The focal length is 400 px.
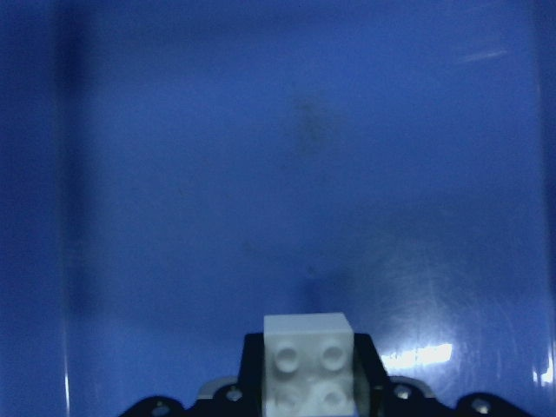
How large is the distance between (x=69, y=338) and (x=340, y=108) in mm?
156

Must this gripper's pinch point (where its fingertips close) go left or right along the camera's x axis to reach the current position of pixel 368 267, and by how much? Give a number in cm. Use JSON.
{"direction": "right", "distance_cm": 2.7}

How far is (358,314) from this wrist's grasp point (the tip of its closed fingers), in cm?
3.1

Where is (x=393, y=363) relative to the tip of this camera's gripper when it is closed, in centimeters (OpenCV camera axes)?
(3.8, 1.1, 2.0)

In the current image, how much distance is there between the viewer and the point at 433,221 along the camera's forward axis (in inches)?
7.18

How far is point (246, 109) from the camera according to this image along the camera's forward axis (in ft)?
0.587

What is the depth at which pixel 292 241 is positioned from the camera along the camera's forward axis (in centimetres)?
17.9

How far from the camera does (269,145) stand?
0.588 ft

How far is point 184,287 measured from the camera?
0.177 m

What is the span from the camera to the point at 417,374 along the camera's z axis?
18.1cm

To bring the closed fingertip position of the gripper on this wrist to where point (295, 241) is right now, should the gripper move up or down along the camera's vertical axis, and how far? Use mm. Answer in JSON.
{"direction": "up", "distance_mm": 43}

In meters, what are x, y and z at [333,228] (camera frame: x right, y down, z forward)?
(0.023, 0.009, 0.180)

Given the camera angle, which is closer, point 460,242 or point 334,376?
point 334,376

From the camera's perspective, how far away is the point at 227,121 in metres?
0.179

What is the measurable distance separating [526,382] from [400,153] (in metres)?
0.120

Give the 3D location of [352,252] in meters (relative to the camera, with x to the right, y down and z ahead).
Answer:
(0.032, 0.020, 0.180)

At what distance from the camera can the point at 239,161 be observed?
0.586 ft

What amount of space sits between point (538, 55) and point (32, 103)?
22.3 cm

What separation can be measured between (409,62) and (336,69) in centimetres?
3.4

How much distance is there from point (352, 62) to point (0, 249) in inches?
6.35

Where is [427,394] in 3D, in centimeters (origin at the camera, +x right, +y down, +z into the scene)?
(4.2, 5.3, 11.4)

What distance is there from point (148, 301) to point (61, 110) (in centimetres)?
9.1

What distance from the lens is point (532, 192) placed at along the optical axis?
185 mm

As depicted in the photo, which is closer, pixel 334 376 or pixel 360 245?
pixel 334 376

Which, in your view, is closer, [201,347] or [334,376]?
[334,376]
